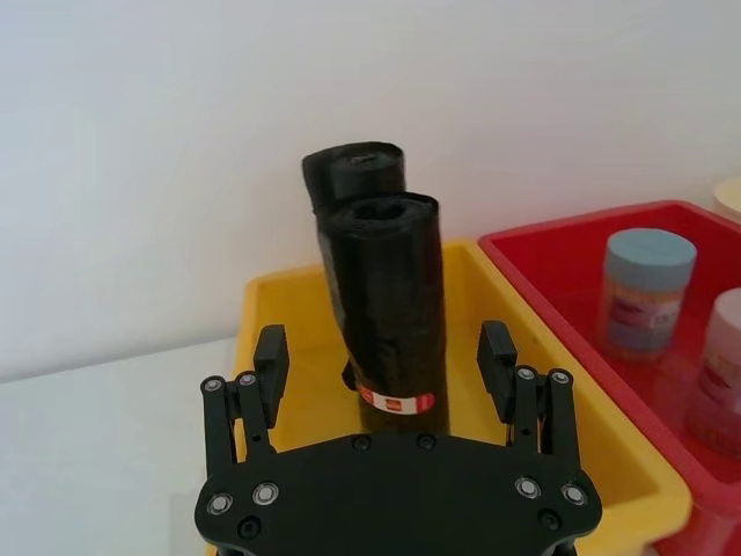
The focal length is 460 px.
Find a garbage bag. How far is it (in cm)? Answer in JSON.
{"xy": [389, 290], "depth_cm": 18.1}
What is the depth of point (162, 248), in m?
0.391
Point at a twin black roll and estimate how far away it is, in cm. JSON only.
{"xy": [358, 173], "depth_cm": 21.3}
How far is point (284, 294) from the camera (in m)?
0.369
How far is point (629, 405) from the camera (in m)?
0.213
